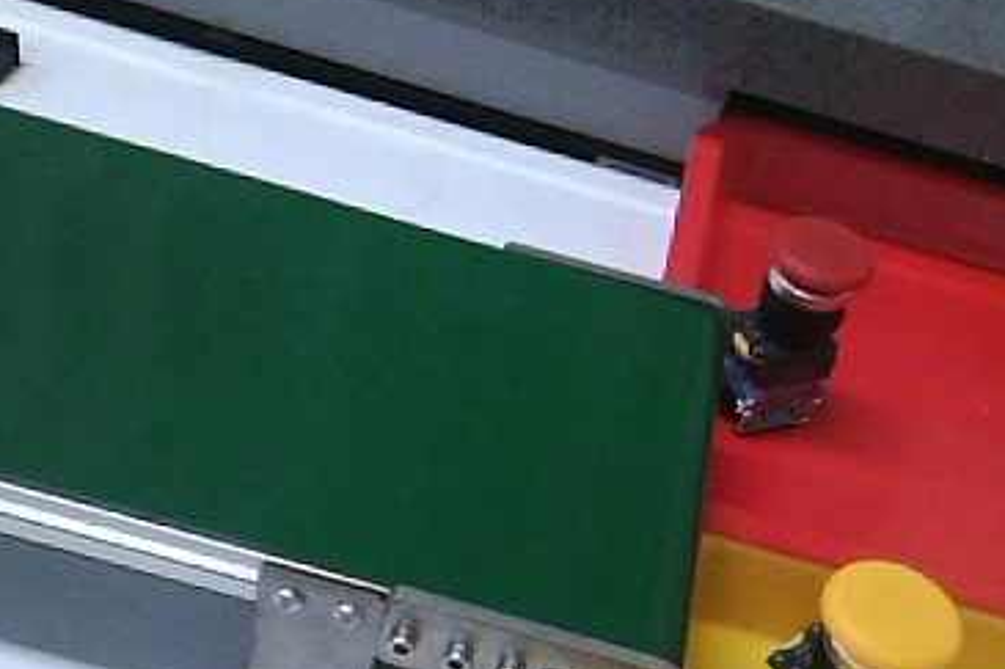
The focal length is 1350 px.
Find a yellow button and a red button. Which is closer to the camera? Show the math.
Yellow button: at (893, 620), depth ≈ 35.5 cm
Red button: at (824, 257), depth ≈ 46.3 cm
Depths: 35.5 < 46.3
Answer: yellow button
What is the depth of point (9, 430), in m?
0.353
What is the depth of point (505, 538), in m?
0.361
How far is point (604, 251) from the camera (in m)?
0.576
